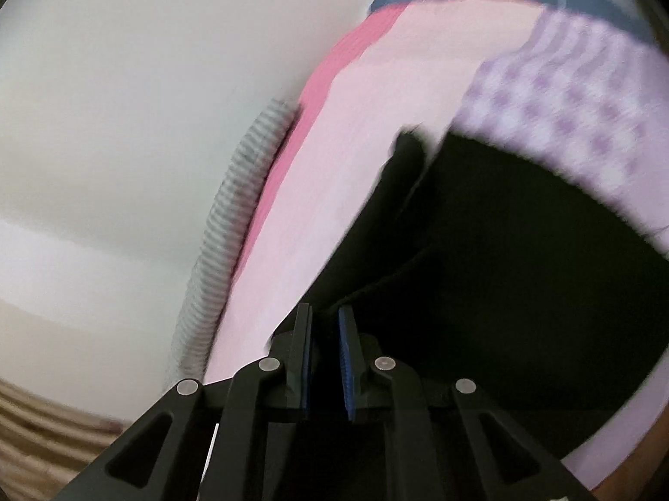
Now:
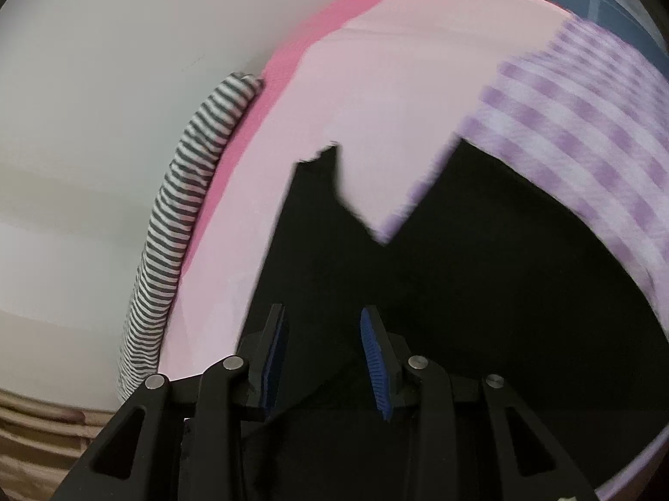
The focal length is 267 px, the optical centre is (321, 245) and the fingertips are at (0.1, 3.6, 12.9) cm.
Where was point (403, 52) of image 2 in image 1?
[409, 69]
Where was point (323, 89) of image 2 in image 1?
[351, 107]
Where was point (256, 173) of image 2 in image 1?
[301, 181]
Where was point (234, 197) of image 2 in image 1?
[281, 206]
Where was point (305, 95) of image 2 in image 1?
[337, 113]
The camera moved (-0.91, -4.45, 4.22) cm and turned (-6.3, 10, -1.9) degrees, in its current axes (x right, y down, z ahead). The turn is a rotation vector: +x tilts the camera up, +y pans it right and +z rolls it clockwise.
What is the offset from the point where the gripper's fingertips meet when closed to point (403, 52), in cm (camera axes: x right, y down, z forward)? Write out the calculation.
Match in image 1: (409, 69)
Lens distortion: too large to triangulate
Depth ≈ 17.2 cm
Right of the camera ≈ 6.9 cm
Down from the camera ≈ -16.1 cm
Offset = (right, down, depth) − fingertips = (6.9, -16.1, 17.2) − (0.1, 3.6, 12.9) = (6.8, -19.7, 4.3) cm
Is that point where the fingertips would close? no
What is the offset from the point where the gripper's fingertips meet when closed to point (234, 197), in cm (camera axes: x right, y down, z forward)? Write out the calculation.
Match in image 1: (281, 206)
Lens distortion: small
Corrected for the turn = (281, 206) rotated by (6.3, -10, 1.9) degrees = (232, 171)
Disparity in y = 171 − 197 = -26 px
Pixels from centre = 171 − 245 = -74 px
Depth = (focal length × move down − pixels from centre × move ahead) ÷ disparity = (267 × (-4.45) − (-74) × 4.22) ÷ (-26) = (-1188.15 − (-312.28)) ÷ (-26) = -875.87 ÷ (-26) = 33.7 cm
Right of the camera ≈ -11.6 cm
Down from the camera ≈ -6.4 cm
Offset = (right, down, depth) − fingertips = (-11.6, -6.4, 33.7) − (0.1, 3.6, 12.9) = (-11.7, -10.0, 20.8) cm
Is that point where the fingertips would close? no
